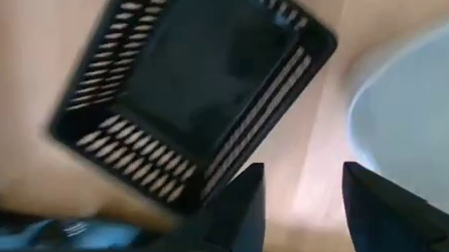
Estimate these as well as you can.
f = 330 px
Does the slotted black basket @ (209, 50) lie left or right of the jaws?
Looks like left.
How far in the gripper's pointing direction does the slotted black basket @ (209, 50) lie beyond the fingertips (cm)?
About 12.9 cm along the axis.
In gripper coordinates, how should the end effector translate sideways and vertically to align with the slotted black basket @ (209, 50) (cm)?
It's 5.1 cm left and 2.6 cm up.
